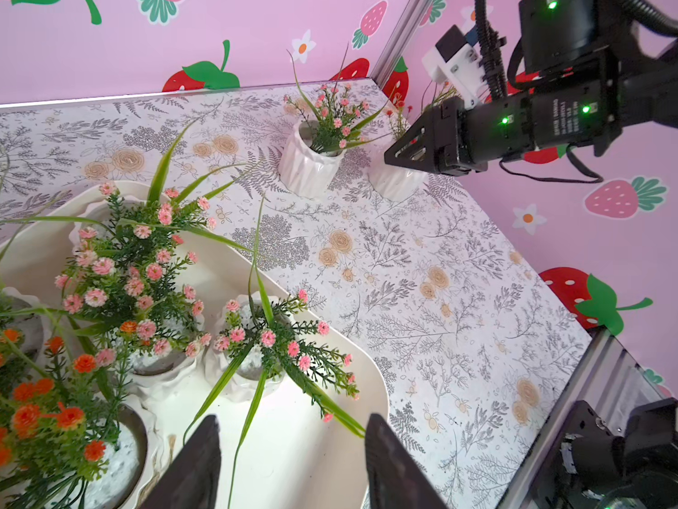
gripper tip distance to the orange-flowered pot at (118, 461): 20.0 centimeters
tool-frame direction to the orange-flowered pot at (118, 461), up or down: down
